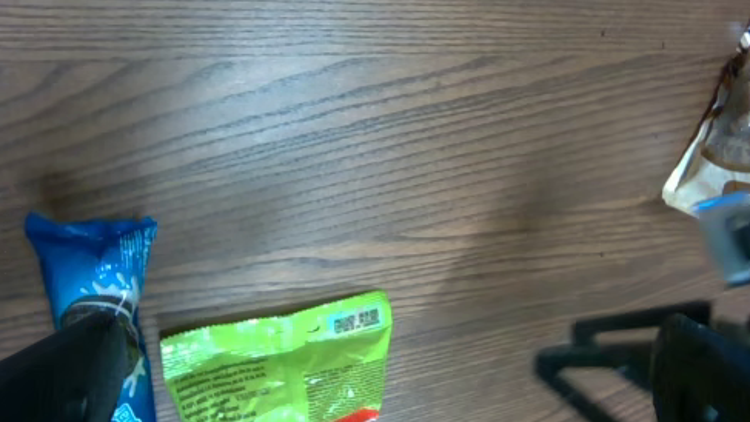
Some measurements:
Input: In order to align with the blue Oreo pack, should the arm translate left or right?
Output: left
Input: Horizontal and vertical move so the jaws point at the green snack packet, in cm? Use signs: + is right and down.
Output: (-6.3, 17.3)
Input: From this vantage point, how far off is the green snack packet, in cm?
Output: 29.8
